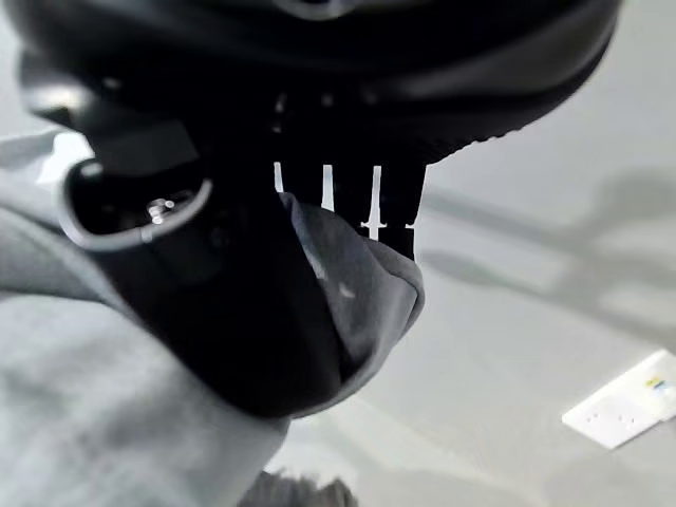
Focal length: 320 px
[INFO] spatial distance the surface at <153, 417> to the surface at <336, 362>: 4.2 cm.
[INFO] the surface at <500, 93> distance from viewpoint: 7.0 cm.
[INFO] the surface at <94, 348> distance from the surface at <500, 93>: 10.4 cm.
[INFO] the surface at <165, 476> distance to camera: 6.3 cm.
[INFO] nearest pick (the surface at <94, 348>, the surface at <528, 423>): The surface at <94, 348>.
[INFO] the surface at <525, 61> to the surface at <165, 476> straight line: 11.2 cm.
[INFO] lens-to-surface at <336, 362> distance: 8.3 cm.
